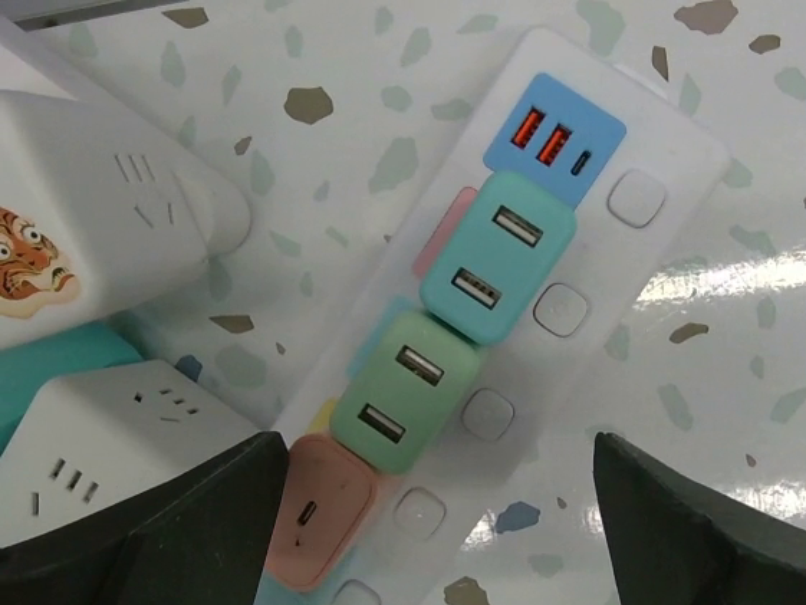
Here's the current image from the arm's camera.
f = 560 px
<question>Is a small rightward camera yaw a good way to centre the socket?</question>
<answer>yes</answer>
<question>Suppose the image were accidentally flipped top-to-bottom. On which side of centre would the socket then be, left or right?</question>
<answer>right</answer>
